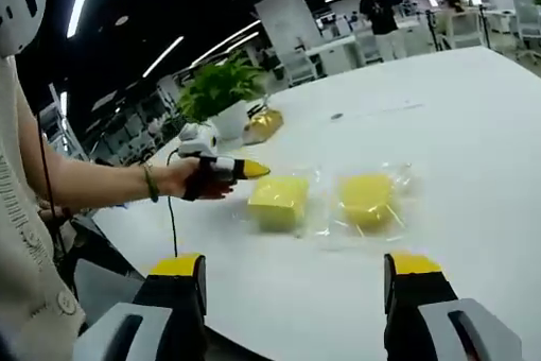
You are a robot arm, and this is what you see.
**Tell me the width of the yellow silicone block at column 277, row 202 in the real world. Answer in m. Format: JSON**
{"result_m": 0.094}

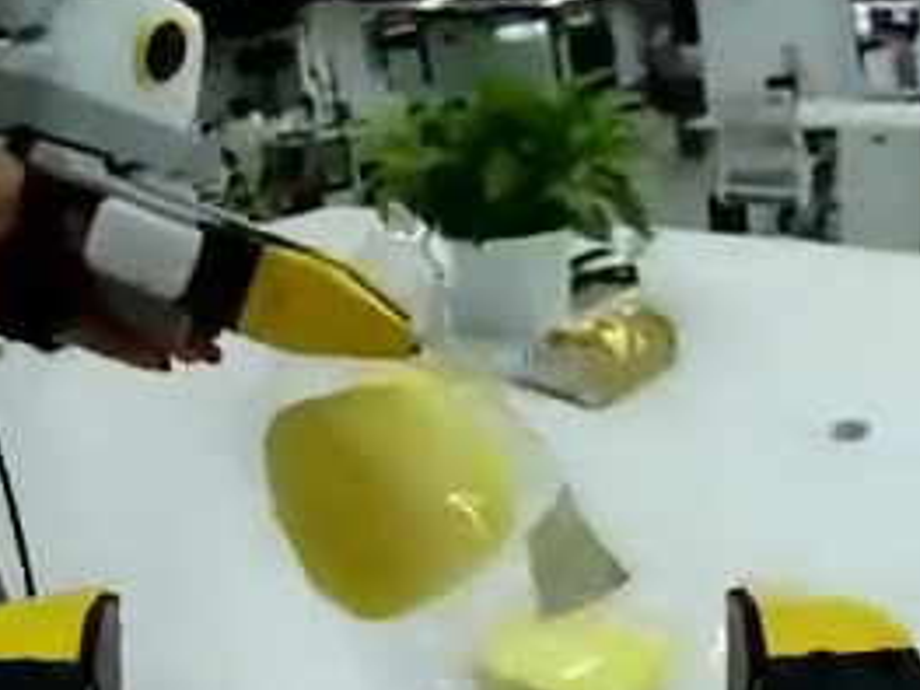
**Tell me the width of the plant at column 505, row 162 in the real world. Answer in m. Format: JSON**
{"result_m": 0.176}

